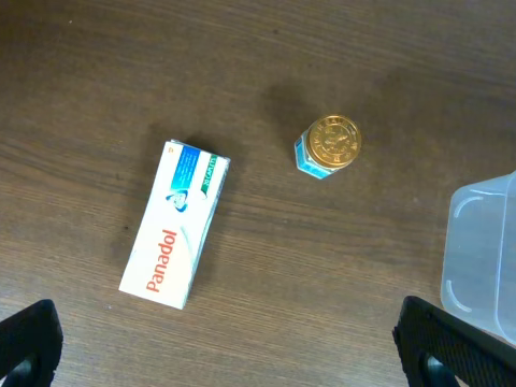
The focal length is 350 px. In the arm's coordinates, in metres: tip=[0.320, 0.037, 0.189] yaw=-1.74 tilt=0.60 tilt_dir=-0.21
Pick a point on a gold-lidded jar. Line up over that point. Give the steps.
Gold-lidded jar: at (330, 143)
Spot straight below the gripper: (224, 269)
Error right in the picture ≈ 0.077 m
Error up in the picture ≈ 0.094 m
Picture right, in the arm's axes = (cos(yaw), sin(yaw)) = (cos(-1.74), sin(-1.74)) = (-0.168, -0.986)
Picture up, in the arm's axes = (-sin(yaw), cos(yaw)) = (0.986, -0.168)
Move = error right × picture right + error up × picture up = 0.077 × (-0.168, -0.986) + 0.094 × (0.986, -0.168) = (0.080, -0.092) m
Goal = tip + move = (0.320, 0.037) + (0.080, -0.092) = (0.400, -0.055) m
Distance to move = √(0.080² + (-0.092)²) = 0.122 m
Lined up to begin with (within 0.02 m)? 0.122 ≥ 0.02, so no
